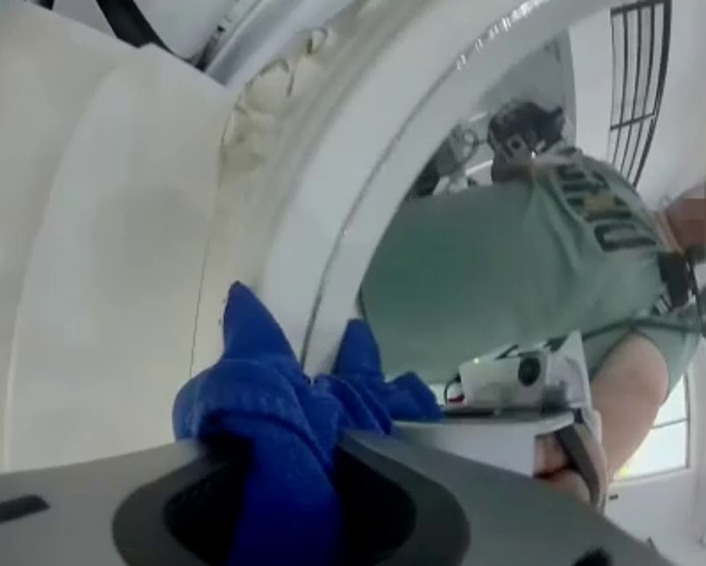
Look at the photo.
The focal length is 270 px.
- closest between the point at (472,82) and the point at (389,463): The point at (389,463).
- depth at the point at (259,414): 7.8 centimeters.
- cloth position in the image: (275,417)
